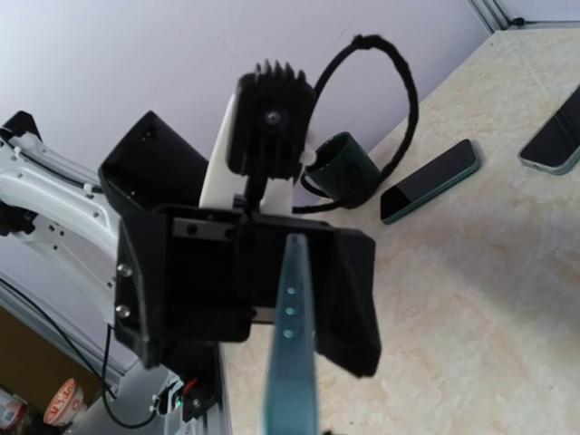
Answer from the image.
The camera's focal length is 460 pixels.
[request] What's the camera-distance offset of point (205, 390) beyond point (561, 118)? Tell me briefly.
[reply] About 15.2 cm.
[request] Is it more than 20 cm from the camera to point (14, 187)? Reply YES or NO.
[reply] YES
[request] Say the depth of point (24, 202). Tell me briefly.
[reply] 40.2 cm, roughly.
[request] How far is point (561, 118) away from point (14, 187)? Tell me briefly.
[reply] About 56.5 cm apart.
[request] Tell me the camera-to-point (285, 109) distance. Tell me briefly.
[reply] 20.5 cm, roughly.
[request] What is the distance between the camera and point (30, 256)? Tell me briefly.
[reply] Around 79.8 cm.
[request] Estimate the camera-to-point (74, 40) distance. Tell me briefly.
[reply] Somewhere near 69.3 cm.
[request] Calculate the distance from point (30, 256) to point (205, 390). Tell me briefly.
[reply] Looks like 44.4 cm.
